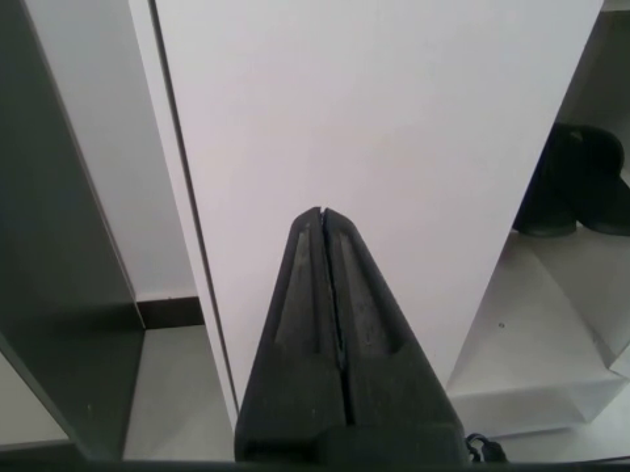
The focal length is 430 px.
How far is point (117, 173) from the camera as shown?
577mm

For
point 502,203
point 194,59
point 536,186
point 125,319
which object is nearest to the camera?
point 194,59

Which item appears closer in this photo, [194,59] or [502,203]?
[194,59]

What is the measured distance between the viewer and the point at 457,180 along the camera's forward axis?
32.3 centimetres

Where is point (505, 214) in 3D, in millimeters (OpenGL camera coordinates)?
(150, 17, -351)

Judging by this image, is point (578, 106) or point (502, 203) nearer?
point (502, 203)

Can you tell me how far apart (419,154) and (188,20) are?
0.557 ft

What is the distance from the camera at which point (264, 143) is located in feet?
0.919

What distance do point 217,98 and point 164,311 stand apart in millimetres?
571

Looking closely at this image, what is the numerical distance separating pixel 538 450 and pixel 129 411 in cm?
60.7

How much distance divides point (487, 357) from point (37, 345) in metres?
0.529

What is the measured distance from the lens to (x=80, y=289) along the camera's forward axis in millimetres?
513

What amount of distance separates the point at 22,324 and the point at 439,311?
0.394m

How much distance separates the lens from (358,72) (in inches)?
10.27

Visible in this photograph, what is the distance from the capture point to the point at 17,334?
37.3cm

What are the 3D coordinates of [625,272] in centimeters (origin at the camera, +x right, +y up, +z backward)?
(37.3, -4.4, -53.9)

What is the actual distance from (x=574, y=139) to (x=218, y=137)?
1.465ft

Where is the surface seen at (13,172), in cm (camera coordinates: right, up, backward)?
(-28.9, 6.1, -39.3)

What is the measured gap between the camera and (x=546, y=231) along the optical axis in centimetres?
43.4

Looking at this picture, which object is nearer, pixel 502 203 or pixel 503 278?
pixel 502 203

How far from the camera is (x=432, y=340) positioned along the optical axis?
0.449 meters

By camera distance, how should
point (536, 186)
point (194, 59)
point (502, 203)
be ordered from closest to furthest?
point (194, 59), point (502, 203), point (536, 186)

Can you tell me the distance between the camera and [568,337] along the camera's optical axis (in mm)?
597
